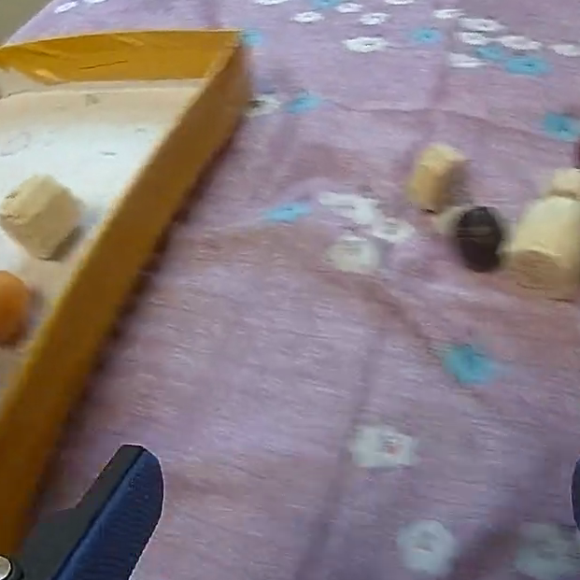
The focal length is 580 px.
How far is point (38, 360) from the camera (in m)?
0.17
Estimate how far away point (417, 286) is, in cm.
22.7
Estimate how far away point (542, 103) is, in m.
0.30
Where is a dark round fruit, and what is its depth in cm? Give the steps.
Pixel: (478, 230)
Endpoints: (474, 270), (482, 207)
Size in pixels = √((482 − 474)² + (270 − 207)²) = 64 px
True size ≈ 2.6 cm
Distance from the camera = focal length × true size ÷ size in pixels = 580 × 2.6 ÷ 64 = 23.6 cm
